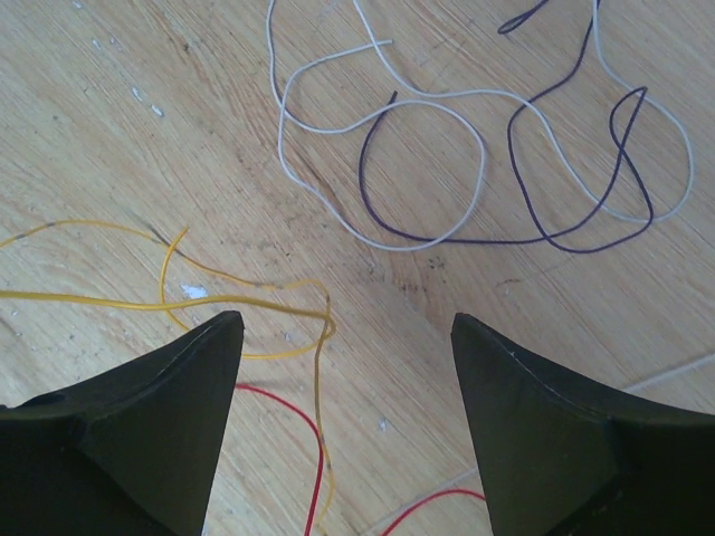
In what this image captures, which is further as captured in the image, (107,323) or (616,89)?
(616,89)

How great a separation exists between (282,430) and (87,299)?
124 millimetres

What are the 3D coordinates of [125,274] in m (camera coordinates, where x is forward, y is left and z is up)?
(0.233, 0.125, -0.002)

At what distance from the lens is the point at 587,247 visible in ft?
0.82

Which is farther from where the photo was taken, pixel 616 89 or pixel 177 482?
pixel 616 89

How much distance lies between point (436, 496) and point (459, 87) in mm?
230

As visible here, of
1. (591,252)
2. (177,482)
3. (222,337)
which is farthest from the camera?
(591,252)

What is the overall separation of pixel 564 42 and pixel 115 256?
0.29 metres

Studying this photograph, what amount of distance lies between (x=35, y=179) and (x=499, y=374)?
0.850ft

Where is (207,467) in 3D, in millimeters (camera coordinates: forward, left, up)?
(115, 40, -52)

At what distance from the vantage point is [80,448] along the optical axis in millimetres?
65

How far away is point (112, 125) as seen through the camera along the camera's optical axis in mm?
242

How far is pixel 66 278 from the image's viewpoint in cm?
23.0

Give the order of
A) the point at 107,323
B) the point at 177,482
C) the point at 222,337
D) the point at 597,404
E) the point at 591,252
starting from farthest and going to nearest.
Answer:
the point at 591,252 > the point at 107,323 > the point at 222,337 > the point at 177,482 > the point at 597,404

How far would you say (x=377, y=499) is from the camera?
0.23m

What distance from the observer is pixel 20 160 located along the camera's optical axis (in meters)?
0.24

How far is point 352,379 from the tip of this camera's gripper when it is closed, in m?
0.09

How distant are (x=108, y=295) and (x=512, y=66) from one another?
26.5 centimetres

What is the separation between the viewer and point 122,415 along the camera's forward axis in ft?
0.25

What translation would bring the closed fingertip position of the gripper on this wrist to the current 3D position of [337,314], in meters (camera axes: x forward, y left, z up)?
(0.089, 0.006, -0.006)

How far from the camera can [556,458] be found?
72 millimetres

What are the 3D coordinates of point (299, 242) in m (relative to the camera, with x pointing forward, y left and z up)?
(0.241, 0.033, 0.015)

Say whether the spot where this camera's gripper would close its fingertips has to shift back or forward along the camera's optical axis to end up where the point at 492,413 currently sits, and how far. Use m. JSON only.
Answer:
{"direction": "back", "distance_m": 0.041}

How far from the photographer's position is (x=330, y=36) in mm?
257

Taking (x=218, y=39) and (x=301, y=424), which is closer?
(x=301, y=424)

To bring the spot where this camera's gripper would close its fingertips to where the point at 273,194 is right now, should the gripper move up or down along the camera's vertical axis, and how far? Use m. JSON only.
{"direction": "up", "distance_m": 0.060}

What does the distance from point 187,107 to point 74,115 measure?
0.203 ft
